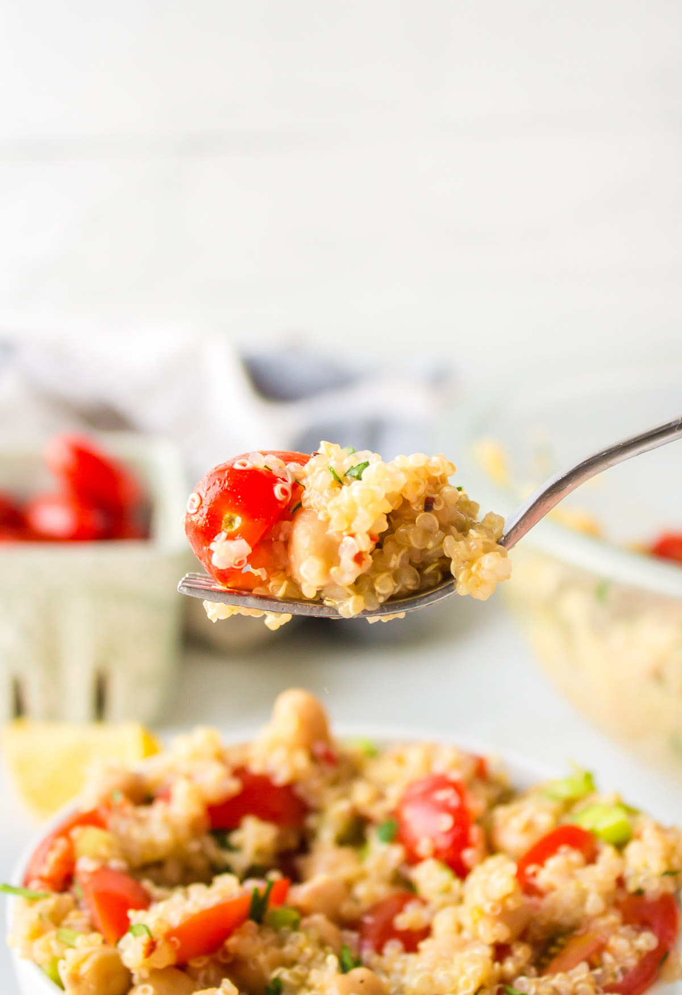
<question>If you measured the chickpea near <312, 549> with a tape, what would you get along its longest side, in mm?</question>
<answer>around 13mm</answer>
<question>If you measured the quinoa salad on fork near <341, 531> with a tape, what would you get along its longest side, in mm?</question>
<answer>around 52mm</answer>
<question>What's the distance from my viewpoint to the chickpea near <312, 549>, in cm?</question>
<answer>Depth: 23.7cm.</answer>
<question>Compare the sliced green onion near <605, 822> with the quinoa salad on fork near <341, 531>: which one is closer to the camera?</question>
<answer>That would be the quinoa salad on fork.</answer>
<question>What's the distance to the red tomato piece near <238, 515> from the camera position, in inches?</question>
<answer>Around 9.3in.</answer>
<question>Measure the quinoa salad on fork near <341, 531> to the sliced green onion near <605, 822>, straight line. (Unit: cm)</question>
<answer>Somewhere around 8.4cm.</answer>
